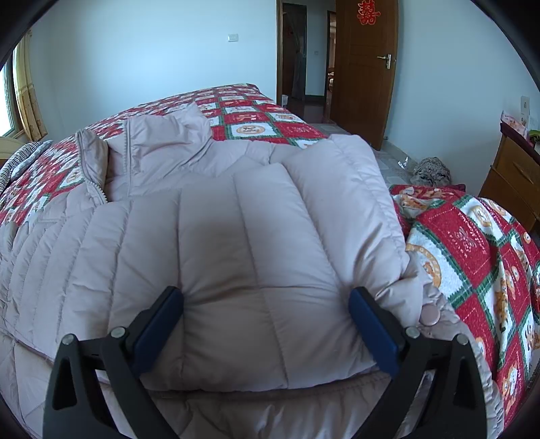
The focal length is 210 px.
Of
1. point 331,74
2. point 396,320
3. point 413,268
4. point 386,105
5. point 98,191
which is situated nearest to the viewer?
point 396,320

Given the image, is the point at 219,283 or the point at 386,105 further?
the point at 386,105

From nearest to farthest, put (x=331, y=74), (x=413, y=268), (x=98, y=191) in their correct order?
(x=413, y=268), (x=98, y=191), (x=331, y=74)

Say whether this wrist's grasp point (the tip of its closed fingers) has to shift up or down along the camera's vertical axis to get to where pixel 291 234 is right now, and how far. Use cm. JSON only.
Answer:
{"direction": "up", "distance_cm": 3.4}

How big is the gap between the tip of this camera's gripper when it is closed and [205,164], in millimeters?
134

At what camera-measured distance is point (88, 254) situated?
0.099m

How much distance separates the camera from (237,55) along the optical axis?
4.544 feet

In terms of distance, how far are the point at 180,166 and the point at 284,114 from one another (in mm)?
316

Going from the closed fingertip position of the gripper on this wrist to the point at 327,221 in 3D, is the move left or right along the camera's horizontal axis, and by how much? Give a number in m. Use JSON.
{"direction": "right", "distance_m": 0.032}

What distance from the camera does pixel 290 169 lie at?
13.6 cm

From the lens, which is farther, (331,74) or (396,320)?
(331,74)

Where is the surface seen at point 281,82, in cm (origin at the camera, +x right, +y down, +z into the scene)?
(16.8, -150.4, 170.0)

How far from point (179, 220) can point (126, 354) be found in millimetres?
89

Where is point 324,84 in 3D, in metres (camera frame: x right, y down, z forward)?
(1.115, -2.700, 3.007)

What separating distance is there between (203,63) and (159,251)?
2.047 meters

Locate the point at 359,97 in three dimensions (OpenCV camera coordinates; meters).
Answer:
(0.965, -1.348, 1.604)

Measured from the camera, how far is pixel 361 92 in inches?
61.13

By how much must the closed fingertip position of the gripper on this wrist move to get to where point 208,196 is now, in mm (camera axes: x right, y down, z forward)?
(-38, -59, 3)

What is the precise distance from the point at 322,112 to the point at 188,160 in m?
3.062

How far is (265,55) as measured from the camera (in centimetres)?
144.1

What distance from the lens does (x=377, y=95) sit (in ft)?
4.461

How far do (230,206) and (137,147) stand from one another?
0.144 meters

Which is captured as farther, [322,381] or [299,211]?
[299,211]

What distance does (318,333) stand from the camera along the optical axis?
0.077m

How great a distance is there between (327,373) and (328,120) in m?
2.790

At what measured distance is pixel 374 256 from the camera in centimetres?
8.9

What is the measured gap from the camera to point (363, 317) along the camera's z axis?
7.3cm
